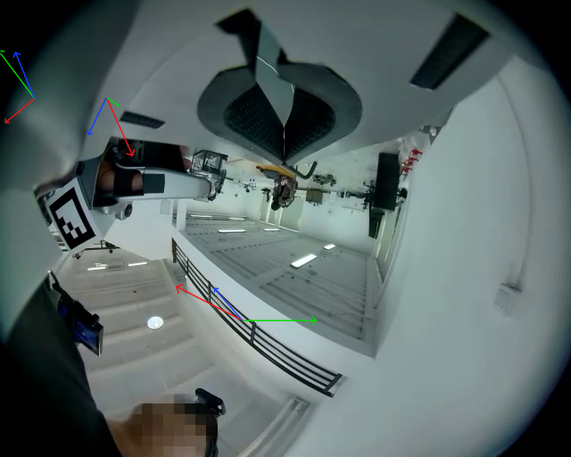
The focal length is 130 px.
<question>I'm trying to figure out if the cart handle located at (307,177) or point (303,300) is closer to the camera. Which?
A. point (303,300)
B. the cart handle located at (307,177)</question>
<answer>B.</answer>
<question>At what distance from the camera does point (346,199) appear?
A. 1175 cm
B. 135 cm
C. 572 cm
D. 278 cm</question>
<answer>C.</answer>
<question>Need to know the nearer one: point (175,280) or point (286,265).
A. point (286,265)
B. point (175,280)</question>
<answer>A.</answer>
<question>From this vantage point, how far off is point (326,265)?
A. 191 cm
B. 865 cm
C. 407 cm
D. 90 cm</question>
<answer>C.</answer>
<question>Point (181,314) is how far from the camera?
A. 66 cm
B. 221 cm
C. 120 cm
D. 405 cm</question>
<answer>D.</answer>
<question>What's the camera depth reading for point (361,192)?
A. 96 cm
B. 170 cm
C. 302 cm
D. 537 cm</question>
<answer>D.</answer>
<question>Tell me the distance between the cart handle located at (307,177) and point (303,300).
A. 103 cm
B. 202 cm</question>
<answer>B.</answer>
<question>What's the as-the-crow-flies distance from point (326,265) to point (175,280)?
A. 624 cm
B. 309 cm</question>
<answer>A.</answer>
